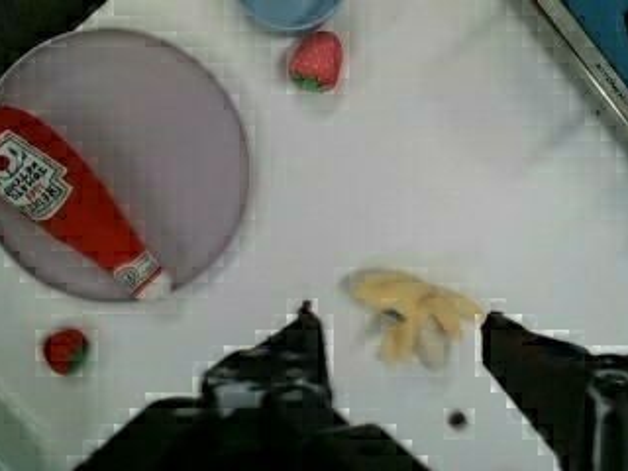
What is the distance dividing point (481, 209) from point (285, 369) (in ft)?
1.665

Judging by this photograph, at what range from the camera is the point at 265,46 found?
0.589 m

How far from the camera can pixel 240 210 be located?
578mm

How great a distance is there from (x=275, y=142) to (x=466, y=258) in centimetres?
21.7

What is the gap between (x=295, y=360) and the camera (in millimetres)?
131

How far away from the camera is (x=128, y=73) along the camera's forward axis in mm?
563

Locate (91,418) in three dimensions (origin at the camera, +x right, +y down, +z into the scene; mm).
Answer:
(-213, 175, 573)

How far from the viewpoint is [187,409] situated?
103 millimetres

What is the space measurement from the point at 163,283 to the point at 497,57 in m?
0.386

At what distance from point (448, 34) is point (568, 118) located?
143mm

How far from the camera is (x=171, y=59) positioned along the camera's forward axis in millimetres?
570

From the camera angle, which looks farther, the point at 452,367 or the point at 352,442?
the point at 452,367

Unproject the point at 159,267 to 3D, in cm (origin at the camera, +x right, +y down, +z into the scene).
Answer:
(-13.9, 2.9, 54.2)

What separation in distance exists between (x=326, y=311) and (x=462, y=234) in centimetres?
15.2

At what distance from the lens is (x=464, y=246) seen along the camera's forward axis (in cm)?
59.8

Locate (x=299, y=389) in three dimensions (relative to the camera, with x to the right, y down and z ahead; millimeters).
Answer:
(-3, 29, 113)

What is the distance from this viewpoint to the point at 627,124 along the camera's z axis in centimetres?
58.8

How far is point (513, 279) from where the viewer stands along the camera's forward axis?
59.9cm

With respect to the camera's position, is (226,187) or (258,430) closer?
(258,430)

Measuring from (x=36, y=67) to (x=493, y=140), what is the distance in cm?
43.4

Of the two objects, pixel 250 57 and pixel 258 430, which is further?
pixel 250 57
